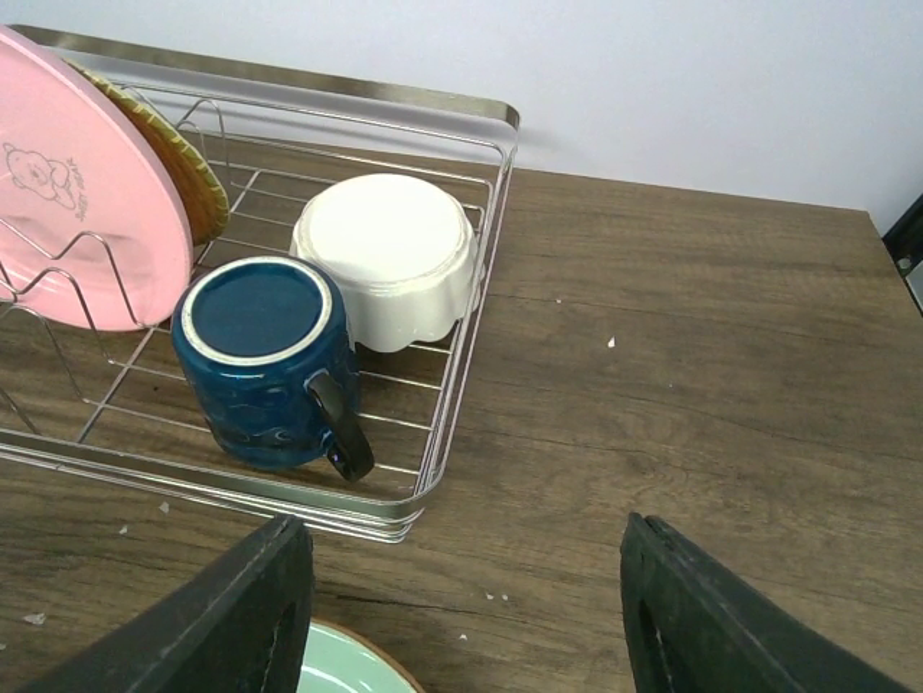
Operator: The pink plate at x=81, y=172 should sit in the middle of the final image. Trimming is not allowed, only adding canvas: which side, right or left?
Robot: left
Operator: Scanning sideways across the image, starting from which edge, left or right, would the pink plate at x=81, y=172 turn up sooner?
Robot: left
